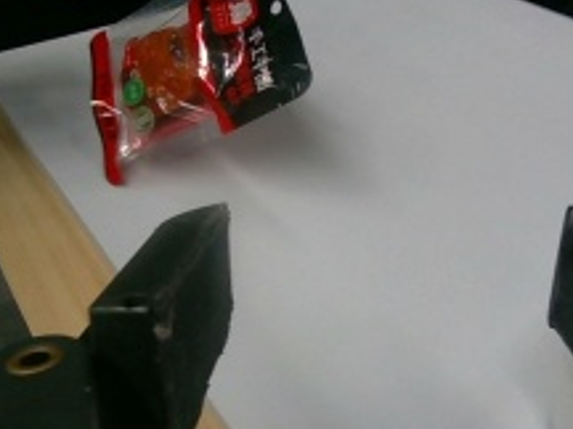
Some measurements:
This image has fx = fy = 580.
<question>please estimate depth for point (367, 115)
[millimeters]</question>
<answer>438 mm</answer>
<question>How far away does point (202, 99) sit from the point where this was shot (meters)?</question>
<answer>0.368 m</answer>
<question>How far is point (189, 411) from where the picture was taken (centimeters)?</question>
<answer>7.9 cm</answer>
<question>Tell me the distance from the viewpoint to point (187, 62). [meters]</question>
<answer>0.373 m</answer>
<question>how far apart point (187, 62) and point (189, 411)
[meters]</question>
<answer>0.322 m</answer>
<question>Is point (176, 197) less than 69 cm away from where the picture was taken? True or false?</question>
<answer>true</answer>
